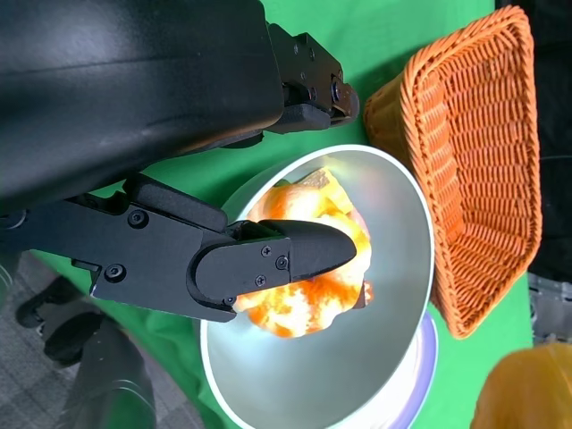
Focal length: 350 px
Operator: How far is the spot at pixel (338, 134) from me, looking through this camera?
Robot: about 33.3 cm
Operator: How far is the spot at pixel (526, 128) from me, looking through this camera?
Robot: about 37.1 cm
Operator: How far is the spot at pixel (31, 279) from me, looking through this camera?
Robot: about 79.1 cm
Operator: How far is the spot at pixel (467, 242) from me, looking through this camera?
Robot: about 45.7 cm
